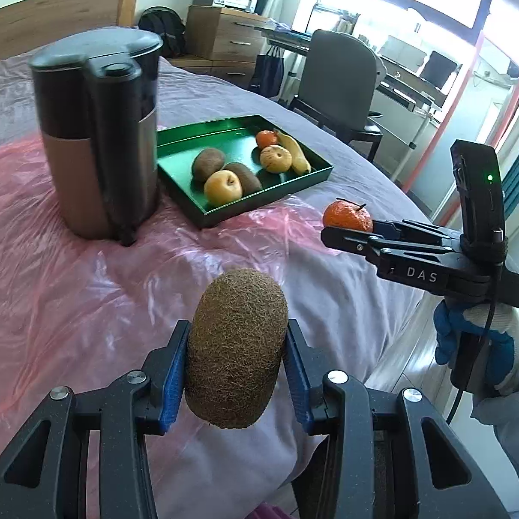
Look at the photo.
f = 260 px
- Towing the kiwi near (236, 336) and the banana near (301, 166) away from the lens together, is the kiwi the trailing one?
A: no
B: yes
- B
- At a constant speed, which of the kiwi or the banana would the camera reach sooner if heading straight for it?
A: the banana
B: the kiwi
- B
